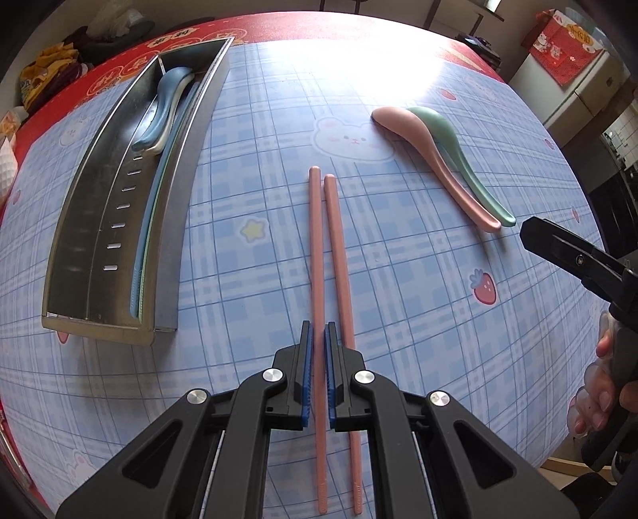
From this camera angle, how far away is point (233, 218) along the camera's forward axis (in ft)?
0.475

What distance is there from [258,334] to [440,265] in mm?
123

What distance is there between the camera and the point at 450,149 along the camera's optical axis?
0.576 feet

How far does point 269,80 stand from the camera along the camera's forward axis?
7.57 inches

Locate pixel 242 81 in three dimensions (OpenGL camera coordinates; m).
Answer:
(-0.076, 0.186, -0.189)

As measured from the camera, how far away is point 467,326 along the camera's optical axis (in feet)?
0.462

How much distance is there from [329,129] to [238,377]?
0.186 m

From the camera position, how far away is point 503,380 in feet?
0.431

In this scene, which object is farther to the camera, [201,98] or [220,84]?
[220,84]

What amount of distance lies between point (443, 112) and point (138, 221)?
1.017 ft

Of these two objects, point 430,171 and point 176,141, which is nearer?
point 176,141

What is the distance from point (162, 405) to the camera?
10.7 centimetres

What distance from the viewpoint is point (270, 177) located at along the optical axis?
15.6cm

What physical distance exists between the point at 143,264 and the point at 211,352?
69mm

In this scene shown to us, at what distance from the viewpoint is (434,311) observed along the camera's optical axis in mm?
141

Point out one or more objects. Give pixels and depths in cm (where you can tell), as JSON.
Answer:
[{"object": "worktop", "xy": [398, 319], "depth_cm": 13.8}, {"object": "red cloth", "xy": [132, 67]}, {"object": "blue spoon", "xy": [163, 107], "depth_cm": 15.3}, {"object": "metal tray", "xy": [116, 319], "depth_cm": 11.6}]

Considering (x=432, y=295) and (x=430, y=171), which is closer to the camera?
(x=432, y=295)

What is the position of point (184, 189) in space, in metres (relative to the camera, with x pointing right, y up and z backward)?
(-0.081, 0.047, -0.130)
